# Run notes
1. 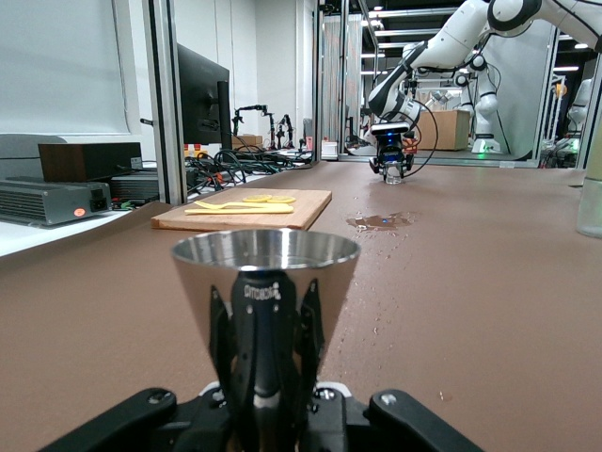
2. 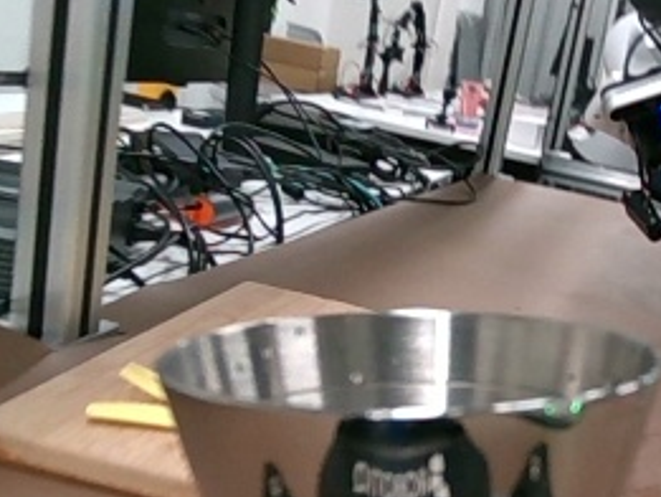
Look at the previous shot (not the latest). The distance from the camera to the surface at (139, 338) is 265 millimeters.
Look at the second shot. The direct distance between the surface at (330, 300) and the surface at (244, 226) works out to 219 millimeters.
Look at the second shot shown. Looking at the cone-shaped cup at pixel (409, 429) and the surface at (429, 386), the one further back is the surface at (429, 386).
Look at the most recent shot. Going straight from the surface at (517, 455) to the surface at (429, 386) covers 43 millimeters.
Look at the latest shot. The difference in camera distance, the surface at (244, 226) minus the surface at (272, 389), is 907 millimeters.
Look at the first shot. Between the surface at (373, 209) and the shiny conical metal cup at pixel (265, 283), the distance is 647 millimeters.
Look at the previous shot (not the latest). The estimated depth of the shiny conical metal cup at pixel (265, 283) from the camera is 81 millimeters.
